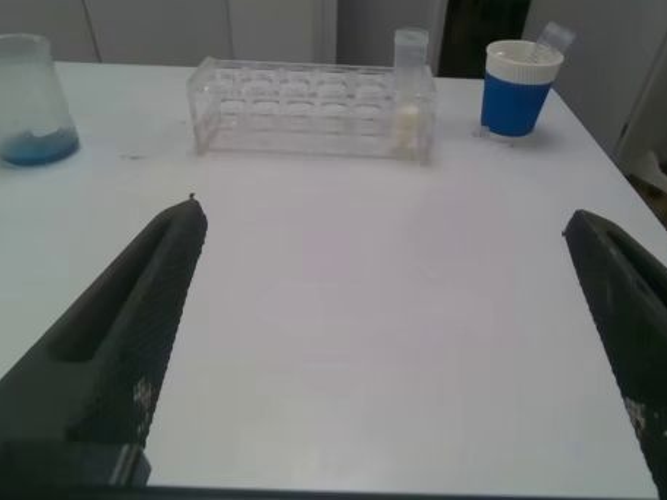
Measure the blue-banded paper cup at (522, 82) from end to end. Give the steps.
True span ≈ 10.2 cm
Opposite edges: (517, 136), (526, 41)
Span in pixels = √((526 − 517)² + (136 − 41)²) = 95 px
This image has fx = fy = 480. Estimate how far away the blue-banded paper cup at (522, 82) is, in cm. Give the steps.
Depth = focal length × true span / span in pixels = 480 × 10.2 / 95 = 51.5 cm
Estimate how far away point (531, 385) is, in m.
0.29
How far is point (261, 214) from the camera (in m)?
0.41
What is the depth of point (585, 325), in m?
0.33
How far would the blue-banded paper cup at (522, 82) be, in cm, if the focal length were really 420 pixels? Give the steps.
Depth = focal length × true span / span in pixels = 420 × 10.2 / 95 = 45.1 cm
